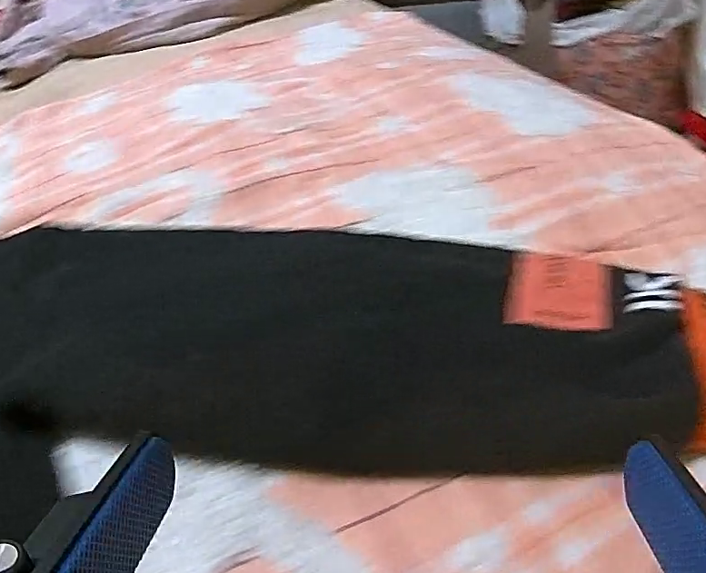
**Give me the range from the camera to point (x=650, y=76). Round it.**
About 114 centimetres from the camera.

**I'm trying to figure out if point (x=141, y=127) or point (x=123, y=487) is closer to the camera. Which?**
I'd say point (x=123, y=487).

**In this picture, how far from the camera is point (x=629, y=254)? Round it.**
The camera is 25 centimetres from point (x=629, y=254).

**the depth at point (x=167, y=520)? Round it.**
That's 17 centimetres.

